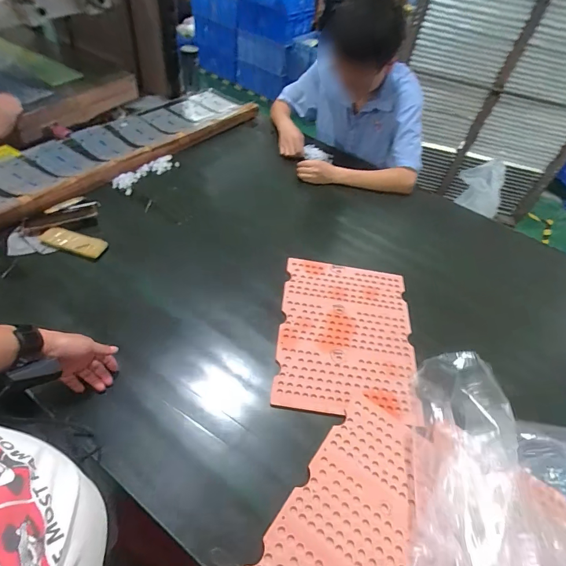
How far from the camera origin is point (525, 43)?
1.533m

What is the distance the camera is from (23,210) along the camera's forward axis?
34.06 inches

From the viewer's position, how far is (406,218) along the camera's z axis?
1.041m

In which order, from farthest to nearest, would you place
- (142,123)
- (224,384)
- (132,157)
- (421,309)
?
(142,123)
(132,157)
(421,309)
(224,384)

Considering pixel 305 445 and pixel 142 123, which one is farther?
pixel 142 123

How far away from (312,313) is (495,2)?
1778 mm

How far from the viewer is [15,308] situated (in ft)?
2.459

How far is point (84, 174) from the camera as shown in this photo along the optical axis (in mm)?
985

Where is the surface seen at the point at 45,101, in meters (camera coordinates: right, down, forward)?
(-0.773, -0.591, 1.167)

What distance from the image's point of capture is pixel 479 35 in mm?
1701

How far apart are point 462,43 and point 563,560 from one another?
2050 millimetres

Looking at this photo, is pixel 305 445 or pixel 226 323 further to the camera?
pixel 226 323

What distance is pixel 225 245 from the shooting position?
0.908 meters

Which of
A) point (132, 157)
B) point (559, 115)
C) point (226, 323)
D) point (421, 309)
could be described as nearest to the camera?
point (226, 323)

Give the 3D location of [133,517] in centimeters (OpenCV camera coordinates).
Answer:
(-29.7, 46.7, 71.3)

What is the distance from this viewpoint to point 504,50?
166.9 centimetres

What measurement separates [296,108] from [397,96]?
1.240 ft

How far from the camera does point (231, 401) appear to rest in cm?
65.2

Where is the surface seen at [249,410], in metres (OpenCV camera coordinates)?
(-0.061, 0.228, 0.645)

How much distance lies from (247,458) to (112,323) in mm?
381

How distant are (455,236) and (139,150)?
932mm

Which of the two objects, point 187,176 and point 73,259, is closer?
point 73,259

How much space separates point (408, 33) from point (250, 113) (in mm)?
840
